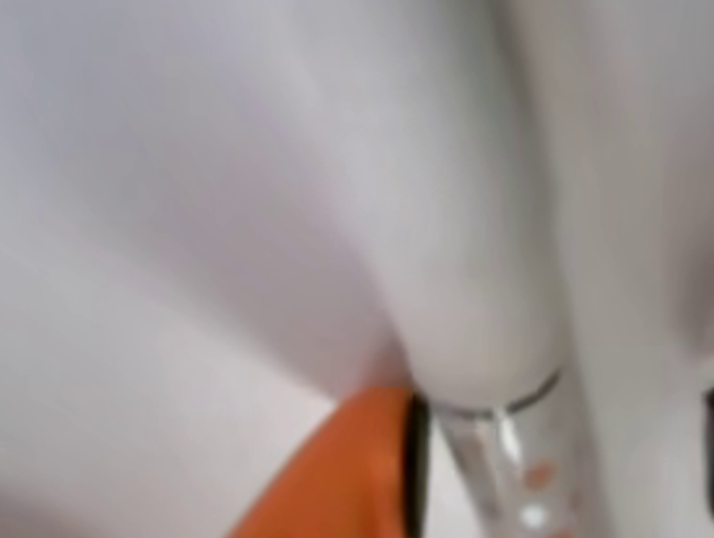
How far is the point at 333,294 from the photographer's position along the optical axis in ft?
0.207

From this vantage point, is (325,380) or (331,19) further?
(325,380)

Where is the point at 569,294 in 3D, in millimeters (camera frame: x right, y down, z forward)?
(15, 2, 63)

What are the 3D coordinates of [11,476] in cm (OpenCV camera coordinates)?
(-2.5, 1.5, 7.2)

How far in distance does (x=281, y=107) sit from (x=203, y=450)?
29mm

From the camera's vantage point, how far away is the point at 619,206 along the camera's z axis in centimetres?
5.9

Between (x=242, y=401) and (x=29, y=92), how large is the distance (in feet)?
0.086

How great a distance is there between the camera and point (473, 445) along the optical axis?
0.201 feet

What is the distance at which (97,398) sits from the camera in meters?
0.068

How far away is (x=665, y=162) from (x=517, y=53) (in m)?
0.013

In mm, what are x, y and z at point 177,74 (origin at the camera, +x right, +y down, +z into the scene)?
(-10, -11, 54)

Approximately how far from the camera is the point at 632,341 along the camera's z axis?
0.066 metres

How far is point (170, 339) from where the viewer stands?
0.214 feet

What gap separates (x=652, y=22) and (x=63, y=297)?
1.66 inches

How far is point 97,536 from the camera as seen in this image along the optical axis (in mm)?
76

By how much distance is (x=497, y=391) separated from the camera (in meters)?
0.057

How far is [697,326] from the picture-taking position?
65mm

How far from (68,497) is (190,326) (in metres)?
0.019
